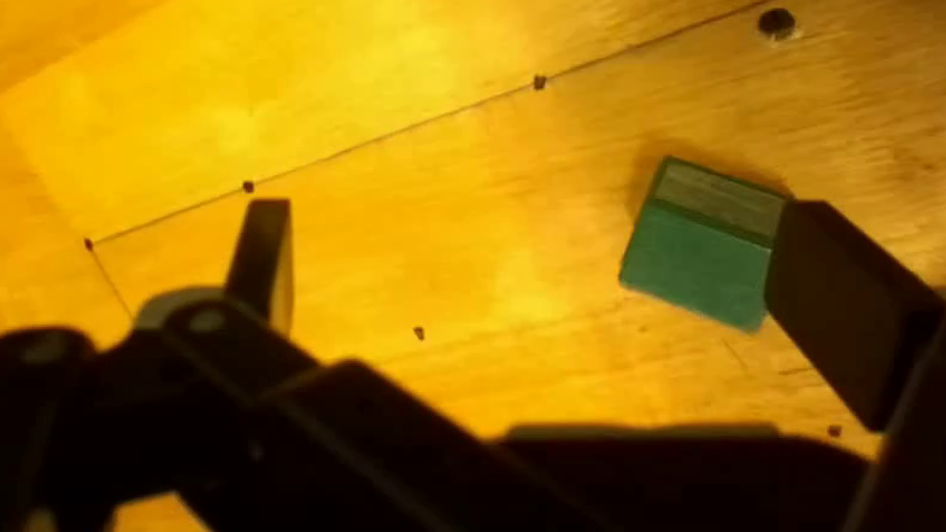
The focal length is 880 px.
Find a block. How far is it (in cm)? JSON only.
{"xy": [703, 240], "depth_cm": 26.6}
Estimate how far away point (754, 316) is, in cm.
26.8
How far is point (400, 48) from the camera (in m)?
0.311
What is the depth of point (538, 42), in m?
0.289
